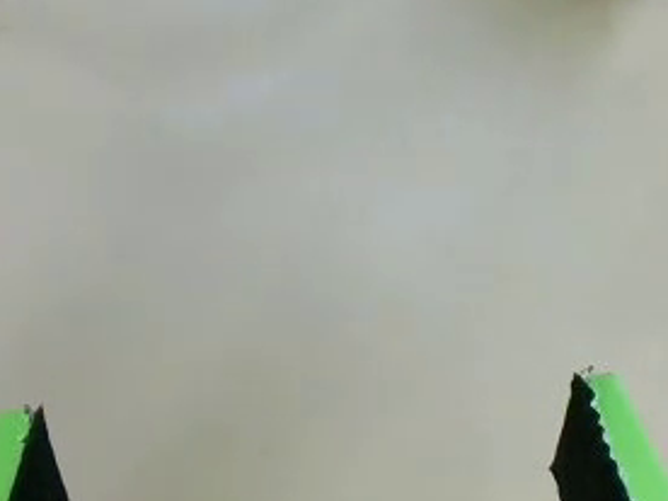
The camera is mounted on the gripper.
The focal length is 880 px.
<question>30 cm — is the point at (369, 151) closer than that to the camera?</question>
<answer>No.</answer>
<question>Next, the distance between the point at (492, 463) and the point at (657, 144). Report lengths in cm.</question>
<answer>~17.6 cm.</answer>
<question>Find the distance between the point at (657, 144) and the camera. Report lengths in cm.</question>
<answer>~41.7 cm.</answer>
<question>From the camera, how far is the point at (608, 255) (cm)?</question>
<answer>~41.6 cm.</answer>
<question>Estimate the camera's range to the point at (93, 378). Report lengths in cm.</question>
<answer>~37.5 cm.</answer>
